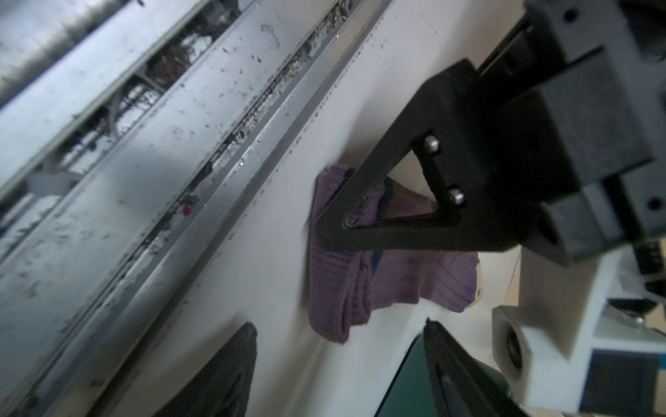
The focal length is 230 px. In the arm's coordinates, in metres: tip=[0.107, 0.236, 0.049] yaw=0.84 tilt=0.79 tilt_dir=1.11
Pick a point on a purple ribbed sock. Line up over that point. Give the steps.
Purple ribbed sock: pixel (361, 281)
Going straight down, the gripper lands at: (284, 290)
Offset right in the image ≈ 0.024 m
Offset up in the image ≈ 0.009 m
Image right, in the arm's axes = (cos(yaw), sin(yaw)) = (cos(0.84), sin(0.84)) = (0.667, 0.745)
Image up, in the arm's axes = (-sin(yaw), cos(yaw)) = (-0.745, 0.667)
Move = offset right × image right + offset up × image up = 0.024 × (0.667, 0.745) + 0.009 × (-0.745, 0.667) = (0.009, 0.024) m
New position = tip + move = (0.107, 0.236) + (0.009, 0.024) = (0.116, 0.260) m
Length of the move = √(0.009² + 0.024²) = 0.026 m
Lined up before the move (within 0.02 m)? 0.026 ≥ 0.02, so no
